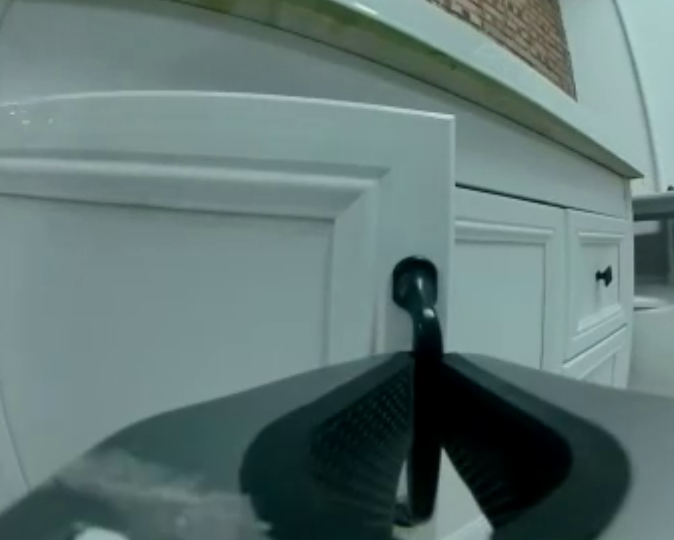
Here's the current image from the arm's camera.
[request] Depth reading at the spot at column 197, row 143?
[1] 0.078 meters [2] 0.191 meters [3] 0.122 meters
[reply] [3] 0.122 meters
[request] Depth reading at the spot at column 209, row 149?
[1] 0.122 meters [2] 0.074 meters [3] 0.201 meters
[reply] [1] 0.122 meters
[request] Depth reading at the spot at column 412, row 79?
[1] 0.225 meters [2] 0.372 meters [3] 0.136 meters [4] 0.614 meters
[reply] [1] 0.225 meters
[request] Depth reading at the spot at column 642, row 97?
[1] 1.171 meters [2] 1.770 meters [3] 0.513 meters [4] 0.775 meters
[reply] [4] 0.775 meters
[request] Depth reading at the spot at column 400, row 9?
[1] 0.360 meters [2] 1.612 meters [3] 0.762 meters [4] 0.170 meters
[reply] [4] 0.170 meters
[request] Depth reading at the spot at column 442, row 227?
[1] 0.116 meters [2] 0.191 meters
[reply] [1] 0.116 meters
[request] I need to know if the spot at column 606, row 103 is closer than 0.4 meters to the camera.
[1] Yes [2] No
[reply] [2] No
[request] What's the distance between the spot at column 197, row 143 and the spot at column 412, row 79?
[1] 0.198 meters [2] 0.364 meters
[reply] [1] 0.198 meters
